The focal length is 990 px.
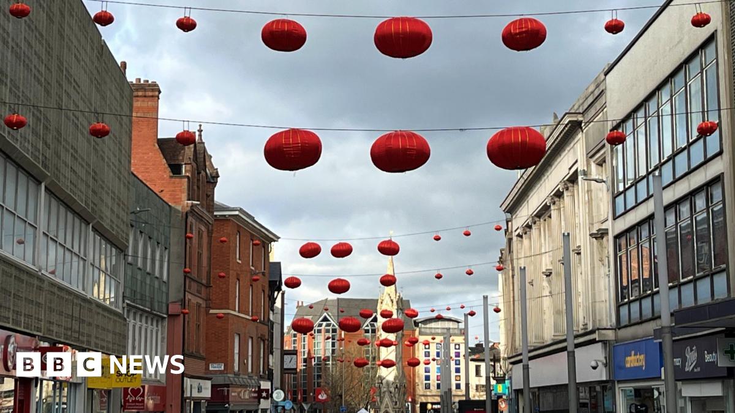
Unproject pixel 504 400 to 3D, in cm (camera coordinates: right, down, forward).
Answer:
(937, 1328, 6788)

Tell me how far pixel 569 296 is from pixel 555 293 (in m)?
18.2

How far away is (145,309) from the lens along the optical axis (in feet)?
141

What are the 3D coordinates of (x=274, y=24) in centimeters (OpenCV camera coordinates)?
(-157, -308, 1672)

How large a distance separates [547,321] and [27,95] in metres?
33.7

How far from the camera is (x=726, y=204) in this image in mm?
25250

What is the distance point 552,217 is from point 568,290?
696 inches

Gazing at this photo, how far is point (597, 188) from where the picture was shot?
39.5 meters

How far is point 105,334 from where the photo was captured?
32.8 m

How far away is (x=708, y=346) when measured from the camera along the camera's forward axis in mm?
26047

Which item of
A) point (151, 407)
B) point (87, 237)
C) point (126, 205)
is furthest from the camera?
point (151, 407)

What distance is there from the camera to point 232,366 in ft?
200

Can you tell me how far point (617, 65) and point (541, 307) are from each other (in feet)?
64.6

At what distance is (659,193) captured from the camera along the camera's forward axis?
2278 centimetres

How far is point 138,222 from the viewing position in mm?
41906

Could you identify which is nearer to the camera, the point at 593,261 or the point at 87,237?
the point at 87,237

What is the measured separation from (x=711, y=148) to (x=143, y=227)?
25173 mm

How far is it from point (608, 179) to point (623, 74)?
4353 millimetres

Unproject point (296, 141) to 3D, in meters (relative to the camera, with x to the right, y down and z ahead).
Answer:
(-1.22, -1.13, 17.08)

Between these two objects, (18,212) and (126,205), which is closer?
(18,212)

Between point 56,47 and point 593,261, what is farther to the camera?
point 593,261

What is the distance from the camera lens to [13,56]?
2183 centimetres

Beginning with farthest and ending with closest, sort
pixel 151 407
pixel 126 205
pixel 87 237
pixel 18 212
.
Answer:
1. pixel 151 407
2. pixel 126 205
3. pixel 87 237
4. pixel 18 212
